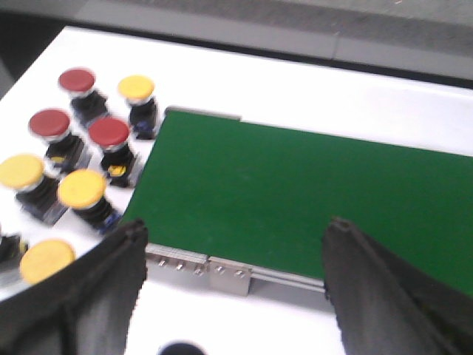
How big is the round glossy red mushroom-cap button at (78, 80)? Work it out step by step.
Actual size: about 3.5 cm
Endpoints: (59, 80), (94, 80)
Size in the image = 94 - 59 = 35 px
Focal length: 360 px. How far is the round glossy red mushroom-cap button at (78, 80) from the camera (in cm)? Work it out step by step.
Distance from the camera = focal length * actual size / size in the image = 360 * 3.5 / 35 = 36.0 cm
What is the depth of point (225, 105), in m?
0.468
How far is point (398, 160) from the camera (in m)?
0.337
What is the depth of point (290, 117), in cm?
45.9
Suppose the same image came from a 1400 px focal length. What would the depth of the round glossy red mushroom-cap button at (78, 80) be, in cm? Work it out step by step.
Distance from the camera = focal length * actual size / size in the image = 1400 * 3.5 / 35 = 140.0 cm
